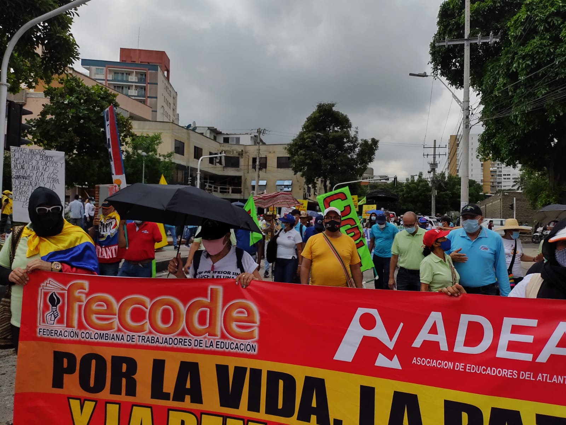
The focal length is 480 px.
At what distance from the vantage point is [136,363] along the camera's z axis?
332cm

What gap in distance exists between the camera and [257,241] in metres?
9.66

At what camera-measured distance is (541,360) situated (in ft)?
9.14

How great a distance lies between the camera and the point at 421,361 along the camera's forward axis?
2.97m

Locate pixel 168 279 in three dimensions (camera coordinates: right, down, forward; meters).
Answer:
(-0.84, 0.49, 3.50)

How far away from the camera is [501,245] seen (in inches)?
206

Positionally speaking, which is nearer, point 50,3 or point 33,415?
point 33,415

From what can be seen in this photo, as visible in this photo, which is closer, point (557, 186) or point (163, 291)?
point (163, 291)

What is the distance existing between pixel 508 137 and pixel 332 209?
2011 centimetres

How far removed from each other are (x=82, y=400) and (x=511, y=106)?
22347mm

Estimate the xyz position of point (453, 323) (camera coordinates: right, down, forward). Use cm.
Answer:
(108, 70, 301)

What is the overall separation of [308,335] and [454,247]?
2872 millimetres

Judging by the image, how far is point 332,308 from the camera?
10.6 feet

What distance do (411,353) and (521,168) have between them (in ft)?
129

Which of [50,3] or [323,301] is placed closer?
[323,301]

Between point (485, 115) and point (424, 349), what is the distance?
22251 millimetres

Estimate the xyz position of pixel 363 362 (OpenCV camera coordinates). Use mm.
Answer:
(517, 961, 3061)

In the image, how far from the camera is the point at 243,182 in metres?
60.8

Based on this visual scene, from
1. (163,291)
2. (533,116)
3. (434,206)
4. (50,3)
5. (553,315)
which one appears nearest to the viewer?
(553,315)

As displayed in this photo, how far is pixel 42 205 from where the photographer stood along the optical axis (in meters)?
3.47

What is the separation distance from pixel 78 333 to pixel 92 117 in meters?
23.7

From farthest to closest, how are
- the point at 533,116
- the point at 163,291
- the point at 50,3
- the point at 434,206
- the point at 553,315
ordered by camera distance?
the point at 434,206 → the point at 533,116 → the point at 50,3 → the point at 163,291 → the point at 553,315

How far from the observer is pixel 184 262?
47.1ft
